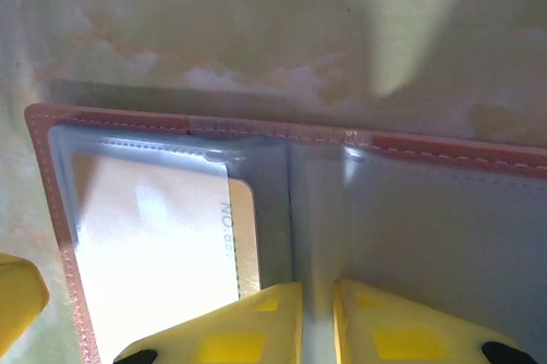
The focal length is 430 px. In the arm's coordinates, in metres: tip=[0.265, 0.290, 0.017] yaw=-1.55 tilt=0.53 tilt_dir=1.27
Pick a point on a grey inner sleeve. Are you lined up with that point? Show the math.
Grey inner sleeve: at (483, 234)
Spot straight below the gripper: (321, 299)
Gap right in the image ≈ 0.031 m
Gap up in the image ≈ 0.022 m
Image right, in the arm's axes = (cos(yaw), sin(yaw)) = (cos(-1.55), sin(-1.55)) = (0.021, -1.000)
Image up, in the arm's axes = (-sin(yaw), cos(yaw)) = (1.000, 0.021)
Move = gap right × image right + gap up × image up = 0.031 × (0.021, -1.000) + 0.022 × (1.000, 0.021) = (0.023, -0.031) m
Goal = tip + move = (0.265, 0.290) + (0.023, -0.031) = (0.288, 0.259) m
Length of the move = √(0.023² + (-0.031)²) = 0.039 m
Lined up (within 0.02 m)? 0.039 ≥ 0.02, so no
